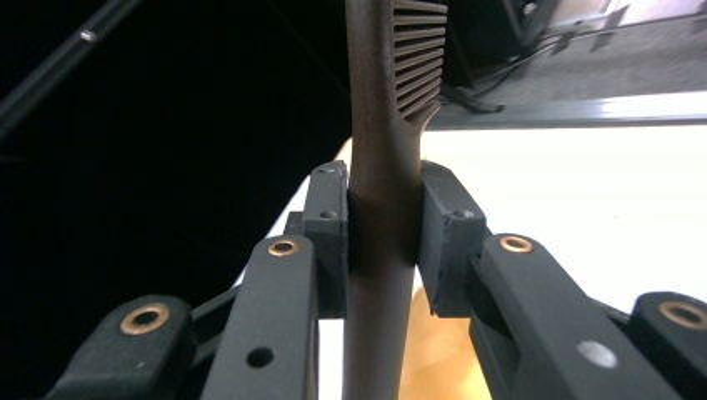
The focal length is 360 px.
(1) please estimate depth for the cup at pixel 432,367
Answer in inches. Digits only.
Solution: 8.5
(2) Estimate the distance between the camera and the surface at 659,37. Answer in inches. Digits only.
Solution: 46.2
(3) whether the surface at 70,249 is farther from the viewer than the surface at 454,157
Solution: yes
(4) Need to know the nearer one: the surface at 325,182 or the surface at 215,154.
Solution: surface at 325,182
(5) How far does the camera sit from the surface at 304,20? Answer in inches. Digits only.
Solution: 48.5
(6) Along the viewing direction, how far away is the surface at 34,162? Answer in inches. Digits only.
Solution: 35.0
